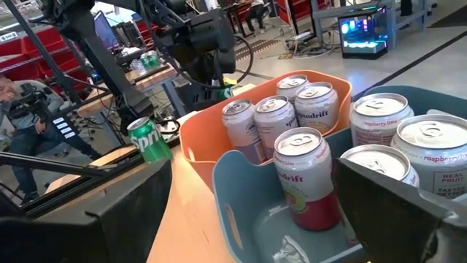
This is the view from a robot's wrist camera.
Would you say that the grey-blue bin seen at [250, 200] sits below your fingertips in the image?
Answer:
yep
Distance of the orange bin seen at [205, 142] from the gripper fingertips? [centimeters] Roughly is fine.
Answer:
roughly 36 cm
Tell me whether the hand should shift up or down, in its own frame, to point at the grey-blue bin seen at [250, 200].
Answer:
down
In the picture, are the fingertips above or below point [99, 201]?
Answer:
above
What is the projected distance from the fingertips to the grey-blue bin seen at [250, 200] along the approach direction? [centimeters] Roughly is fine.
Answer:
roughly 18 cm
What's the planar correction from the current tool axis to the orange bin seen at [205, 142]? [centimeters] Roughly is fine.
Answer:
left 6 cm and down 13 cm
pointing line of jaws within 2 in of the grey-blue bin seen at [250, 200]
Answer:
nope
